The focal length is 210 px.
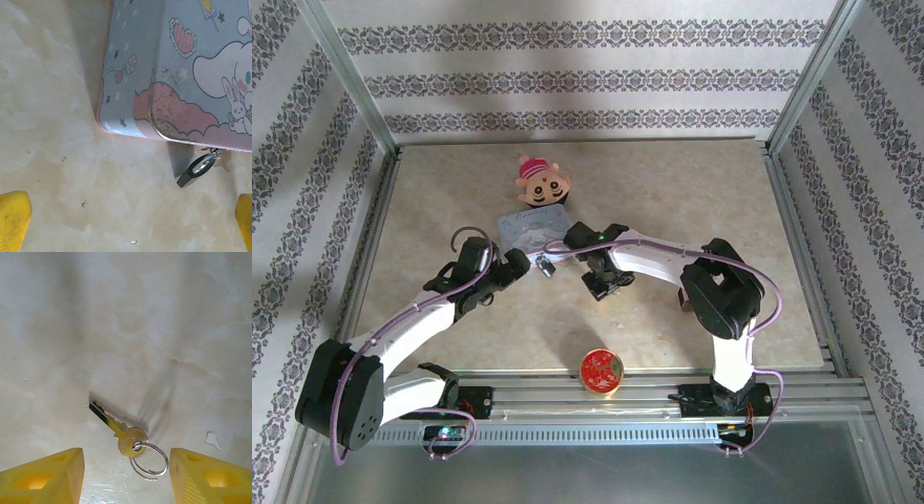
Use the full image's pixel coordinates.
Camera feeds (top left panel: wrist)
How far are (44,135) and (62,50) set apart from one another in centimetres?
6.0

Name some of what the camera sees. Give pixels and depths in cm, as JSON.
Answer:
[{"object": "pastel-blue rectangular cartoon tin", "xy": [203, 68], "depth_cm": 10.6}, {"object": "small dark blocky padlock", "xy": [197, 170], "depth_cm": 16.1}]

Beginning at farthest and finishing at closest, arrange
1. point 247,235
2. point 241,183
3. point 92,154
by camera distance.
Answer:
1. point 241,183
2. point 92,154
3. point 247,235

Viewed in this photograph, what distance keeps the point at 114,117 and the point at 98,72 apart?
1.92 inches

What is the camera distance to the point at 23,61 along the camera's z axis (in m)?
0.13

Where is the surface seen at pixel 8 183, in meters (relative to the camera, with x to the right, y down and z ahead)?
(-0.072, 0.036, 0.129)

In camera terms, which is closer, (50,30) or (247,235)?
(247,235)

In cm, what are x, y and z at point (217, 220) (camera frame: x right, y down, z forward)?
(10.1, 10.4, 22.1)

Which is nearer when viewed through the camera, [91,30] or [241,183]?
[91,30]

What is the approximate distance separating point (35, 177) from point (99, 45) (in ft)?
0.34

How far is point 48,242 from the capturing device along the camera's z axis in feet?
0.46

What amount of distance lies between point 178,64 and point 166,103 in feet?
0.07

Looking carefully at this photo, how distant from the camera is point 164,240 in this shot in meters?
0.19

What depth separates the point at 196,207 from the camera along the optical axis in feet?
0.68

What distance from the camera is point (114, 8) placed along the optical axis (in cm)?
15.6

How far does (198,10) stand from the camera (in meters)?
0.10

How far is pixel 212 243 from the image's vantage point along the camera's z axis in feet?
0.71

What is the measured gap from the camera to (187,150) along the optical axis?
20.0 centimetres
